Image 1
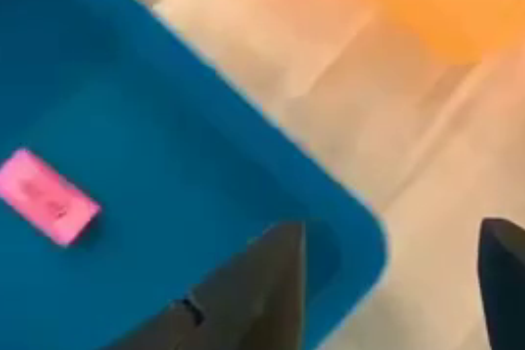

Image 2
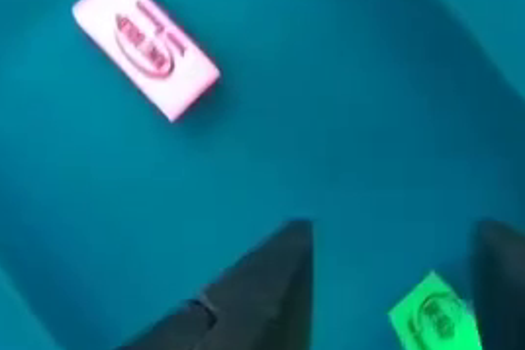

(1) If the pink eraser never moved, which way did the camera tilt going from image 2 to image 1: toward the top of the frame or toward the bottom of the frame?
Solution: Toward the top of the frame.
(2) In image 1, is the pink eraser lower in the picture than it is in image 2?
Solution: Yes.
